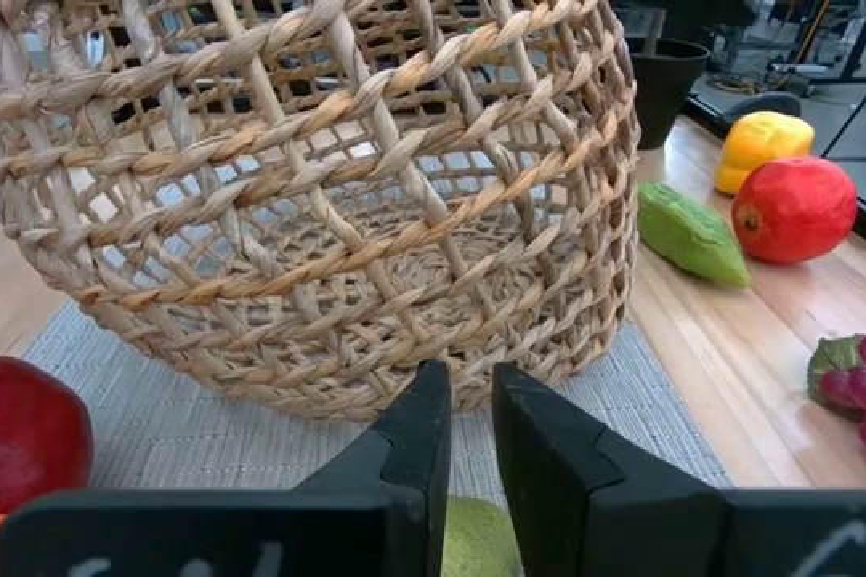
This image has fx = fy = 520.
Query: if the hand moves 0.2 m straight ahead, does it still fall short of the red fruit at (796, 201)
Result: yes
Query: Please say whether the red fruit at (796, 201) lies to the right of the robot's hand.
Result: yes
